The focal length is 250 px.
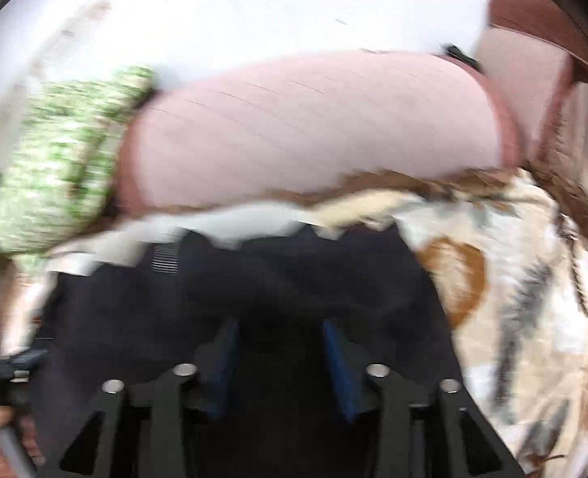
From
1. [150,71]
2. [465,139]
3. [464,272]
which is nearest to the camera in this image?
[464,272]

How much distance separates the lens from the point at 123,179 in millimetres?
353

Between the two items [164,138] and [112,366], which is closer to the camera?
[112,366]

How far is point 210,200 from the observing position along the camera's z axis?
36.2cm

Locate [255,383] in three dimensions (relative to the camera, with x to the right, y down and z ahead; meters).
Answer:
(-0.019, 0.071, 0.107)

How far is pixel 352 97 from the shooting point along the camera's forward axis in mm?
310

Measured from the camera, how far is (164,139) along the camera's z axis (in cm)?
33.5

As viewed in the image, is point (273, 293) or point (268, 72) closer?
point (273, 293)

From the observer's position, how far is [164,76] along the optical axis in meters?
0.45

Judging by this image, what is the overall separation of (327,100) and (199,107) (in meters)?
0.20

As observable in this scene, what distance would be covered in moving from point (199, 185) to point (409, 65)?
41.5 centimetres

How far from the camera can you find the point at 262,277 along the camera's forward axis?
0.15 m

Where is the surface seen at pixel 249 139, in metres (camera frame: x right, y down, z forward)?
(-0.061, -0.139, 0.325)

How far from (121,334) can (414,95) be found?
0.45 m

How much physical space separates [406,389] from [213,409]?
0.06 m

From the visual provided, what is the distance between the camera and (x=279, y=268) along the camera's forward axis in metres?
0.16

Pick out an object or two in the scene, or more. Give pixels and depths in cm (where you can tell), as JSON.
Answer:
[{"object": "coat", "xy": [285, 277], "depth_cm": 15.2}, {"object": "blanket", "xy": [508, 302]}]

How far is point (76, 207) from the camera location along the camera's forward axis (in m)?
0.27
